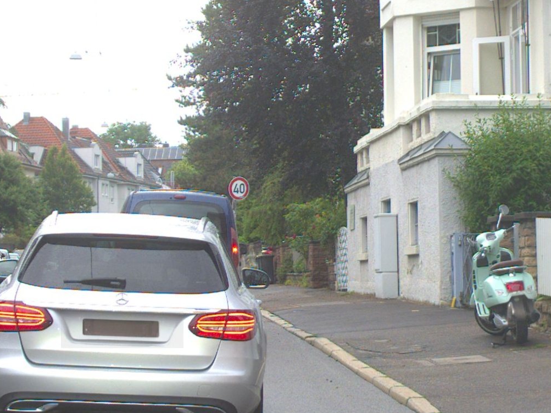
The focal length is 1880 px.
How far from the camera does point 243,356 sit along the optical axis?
426 inches

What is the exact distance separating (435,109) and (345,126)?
429 inches

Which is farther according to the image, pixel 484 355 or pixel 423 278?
pixel 423 278

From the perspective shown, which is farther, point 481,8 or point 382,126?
point 382,126

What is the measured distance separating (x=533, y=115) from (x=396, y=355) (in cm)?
949

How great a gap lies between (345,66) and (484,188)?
1245 centimetres

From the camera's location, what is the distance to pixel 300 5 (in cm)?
4419

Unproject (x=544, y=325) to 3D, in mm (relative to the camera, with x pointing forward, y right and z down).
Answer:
(19601, 2802, 1231)

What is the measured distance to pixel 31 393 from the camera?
10726 millimetres

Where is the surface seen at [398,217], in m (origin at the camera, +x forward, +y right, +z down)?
(31.72, 2.07, 0.19)

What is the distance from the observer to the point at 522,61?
102 feet

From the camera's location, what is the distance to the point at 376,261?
36.7 meters

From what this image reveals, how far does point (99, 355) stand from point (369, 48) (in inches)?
1251

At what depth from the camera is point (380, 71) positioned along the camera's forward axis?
132 ft

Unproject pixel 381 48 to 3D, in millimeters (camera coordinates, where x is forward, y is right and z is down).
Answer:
(41171, 2312, -3444)

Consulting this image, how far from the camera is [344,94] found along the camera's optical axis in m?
40.8

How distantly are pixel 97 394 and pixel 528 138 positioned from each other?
683 inches

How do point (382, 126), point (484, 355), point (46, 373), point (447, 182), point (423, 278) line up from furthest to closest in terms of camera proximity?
point (382, 126) > point (423, 278) > point (447, 182) > point (484, 355) > point (46, 373)

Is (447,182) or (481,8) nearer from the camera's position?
(447,182)

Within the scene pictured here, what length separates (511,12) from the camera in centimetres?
3148

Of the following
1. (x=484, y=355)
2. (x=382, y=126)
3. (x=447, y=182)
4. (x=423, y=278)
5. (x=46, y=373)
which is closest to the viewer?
(x=46, y=373)

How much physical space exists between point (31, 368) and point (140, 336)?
2.13 feet

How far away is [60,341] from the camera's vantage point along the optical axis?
10.7m
